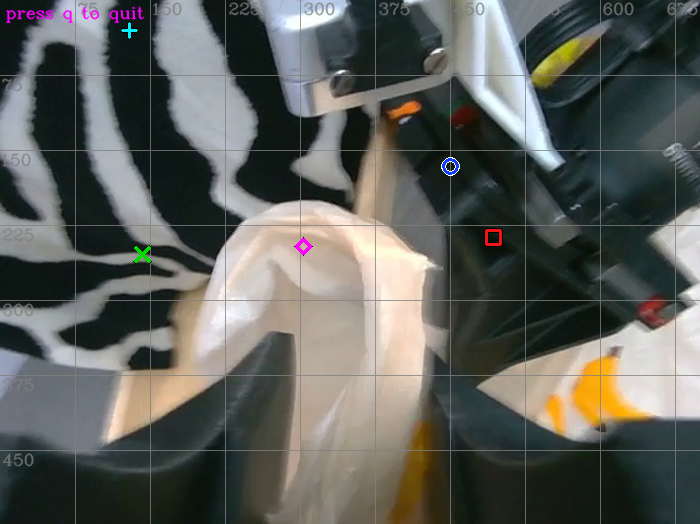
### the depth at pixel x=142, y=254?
Looks like 45cm.

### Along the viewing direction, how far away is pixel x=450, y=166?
Roughly 15cm.

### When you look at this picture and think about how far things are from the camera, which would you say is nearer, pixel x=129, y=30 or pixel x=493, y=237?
That's pixel x=493, y=237.

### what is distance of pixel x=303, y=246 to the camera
The depth is 16cm.

